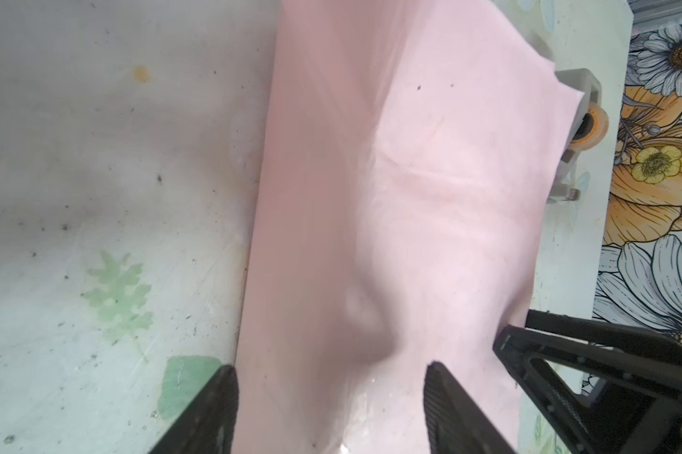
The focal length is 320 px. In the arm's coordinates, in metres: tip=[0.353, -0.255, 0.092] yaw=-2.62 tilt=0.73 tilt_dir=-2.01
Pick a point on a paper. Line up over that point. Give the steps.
Paper: at (422, 112)
Going straight down, the gripper lands at: (237, 305)
Error right in the image ≈ 0.026 m
Error up in the image ≈ 0.076 m
Image right, in the arm's axes = (cos(yaw), sin(yaw)) = (cos(-2.62), sin(-2.62)) = (-0.867, -0.498)
Image up, in the arm's axes = (-sin(yaw), cos(yaw)) = (0.498, -0.867)
Move = error right × image right + error up × image up = 0.026 × (-0.867, -0.498) + 0.076 × (0.498, -0.867) = (0.015, -0.079) m
Goal = tip + move = (0.353, -0.255) + (0.015, -0.079) = (0.368, -0.334) m
Length of the move = √(0.015² + (-0.079)²) = 0.080 m
Lined up already (within 0.02 m)? 0.080 ≥ 0.02, so no
